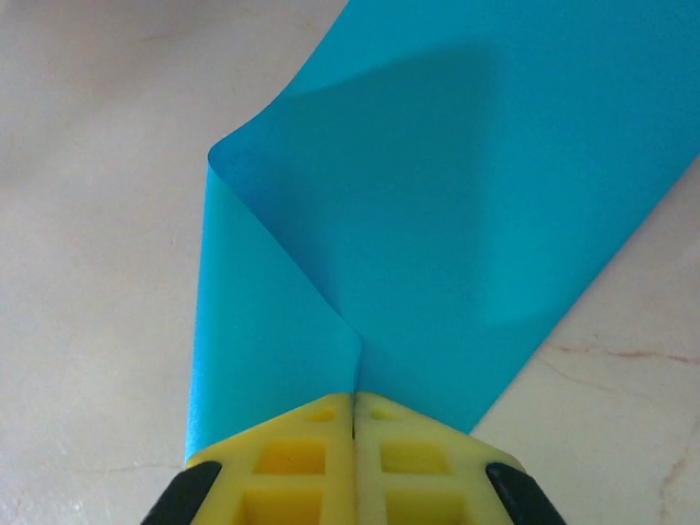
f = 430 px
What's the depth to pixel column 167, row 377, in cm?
12.1 centimetres
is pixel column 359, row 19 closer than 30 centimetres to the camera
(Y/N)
Y
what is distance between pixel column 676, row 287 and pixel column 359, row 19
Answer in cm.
10.5 centimetres
